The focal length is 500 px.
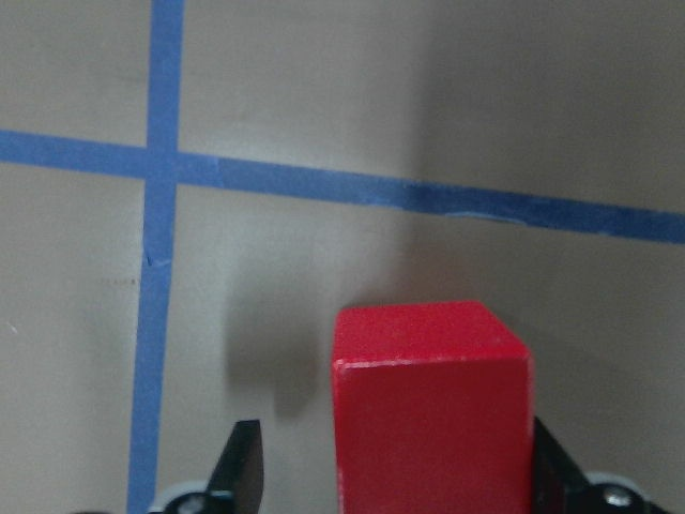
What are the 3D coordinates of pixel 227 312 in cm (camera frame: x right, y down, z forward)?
(-4.0, 1.8, 17.0)

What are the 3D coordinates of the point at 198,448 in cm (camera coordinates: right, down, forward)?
(-5.3, 6.8, 17.9)

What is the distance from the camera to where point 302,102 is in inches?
6.26

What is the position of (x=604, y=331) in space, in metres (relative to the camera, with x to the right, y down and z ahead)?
(0.089, 0.025, 0.170)

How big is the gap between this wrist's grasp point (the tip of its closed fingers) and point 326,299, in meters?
0.05

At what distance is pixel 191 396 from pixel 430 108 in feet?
0.42

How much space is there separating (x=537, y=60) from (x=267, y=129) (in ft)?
0.29

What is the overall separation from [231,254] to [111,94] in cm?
6.3

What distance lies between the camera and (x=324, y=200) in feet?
0.54

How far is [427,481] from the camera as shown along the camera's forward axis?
4.42 inches

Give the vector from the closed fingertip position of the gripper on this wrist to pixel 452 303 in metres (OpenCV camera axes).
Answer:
(0.023, -0.043, 0.006)

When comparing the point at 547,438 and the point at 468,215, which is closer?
the point at 547,438

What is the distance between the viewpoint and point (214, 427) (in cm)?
17.7

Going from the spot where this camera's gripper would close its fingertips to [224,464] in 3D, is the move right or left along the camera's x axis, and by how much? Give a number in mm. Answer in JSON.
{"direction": "left", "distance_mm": 42}

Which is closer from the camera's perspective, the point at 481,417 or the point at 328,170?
the point at 481,417

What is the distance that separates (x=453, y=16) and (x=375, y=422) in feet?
0.40

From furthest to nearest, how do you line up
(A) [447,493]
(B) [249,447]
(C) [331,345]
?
(C) [331,345]
(B) [249,447]
(A) [447,493]

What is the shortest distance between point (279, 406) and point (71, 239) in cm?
9.1

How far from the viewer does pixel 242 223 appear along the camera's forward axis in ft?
0.54

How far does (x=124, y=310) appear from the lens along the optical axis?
171 mm

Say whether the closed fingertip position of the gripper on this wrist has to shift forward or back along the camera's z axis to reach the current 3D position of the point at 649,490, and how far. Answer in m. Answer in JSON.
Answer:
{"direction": "forward", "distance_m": 0.020}

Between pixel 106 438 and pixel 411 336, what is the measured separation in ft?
0.39

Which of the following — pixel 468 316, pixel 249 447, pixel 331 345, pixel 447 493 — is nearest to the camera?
pixel 447 493

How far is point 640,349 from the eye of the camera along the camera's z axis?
0.17 metres

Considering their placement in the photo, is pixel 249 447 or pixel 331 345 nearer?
pixel 249 447

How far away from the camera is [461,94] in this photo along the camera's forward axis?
0.519ft

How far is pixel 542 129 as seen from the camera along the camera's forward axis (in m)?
0.16
